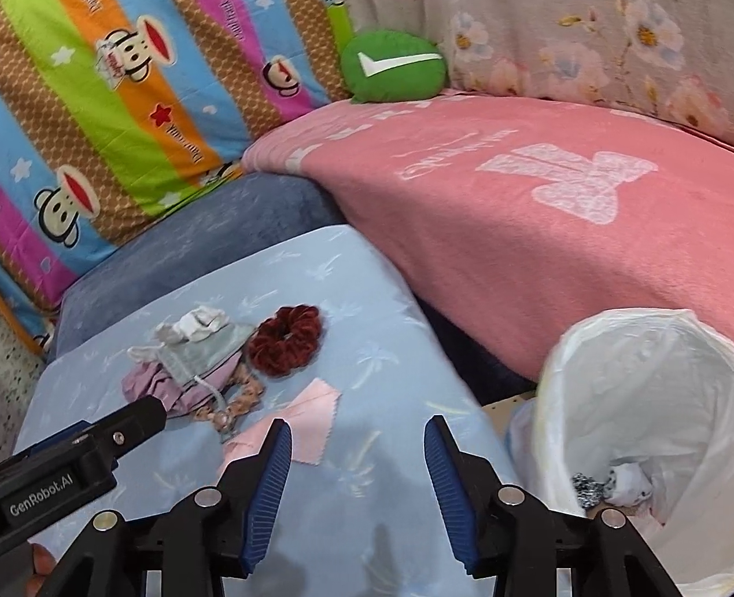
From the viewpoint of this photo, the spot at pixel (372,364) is 30.1 cm away.
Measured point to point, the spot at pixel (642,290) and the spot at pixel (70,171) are 114.2 cm apart.
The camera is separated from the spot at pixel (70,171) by 65.3 cm.
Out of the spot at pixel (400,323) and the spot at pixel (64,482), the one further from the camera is the spot at pixel (400,323).
